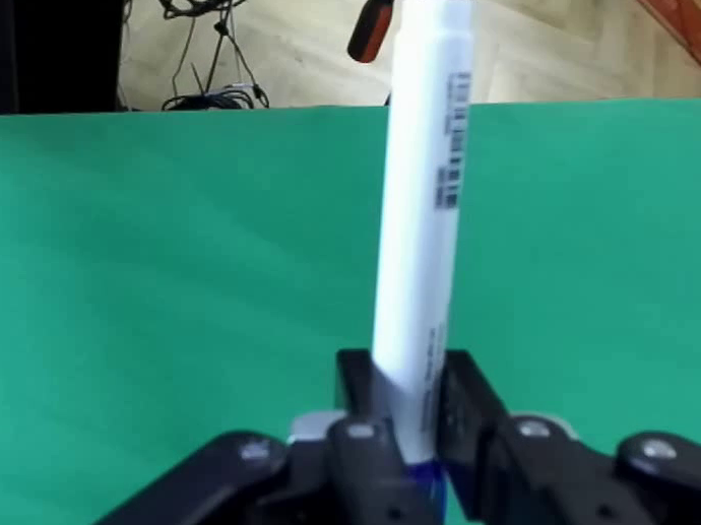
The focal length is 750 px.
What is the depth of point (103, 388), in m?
0.371
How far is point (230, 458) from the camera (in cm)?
11.7
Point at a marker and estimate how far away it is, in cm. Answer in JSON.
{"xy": [435, 36], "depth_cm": 13.6}
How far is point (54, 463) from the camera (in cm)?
34.5
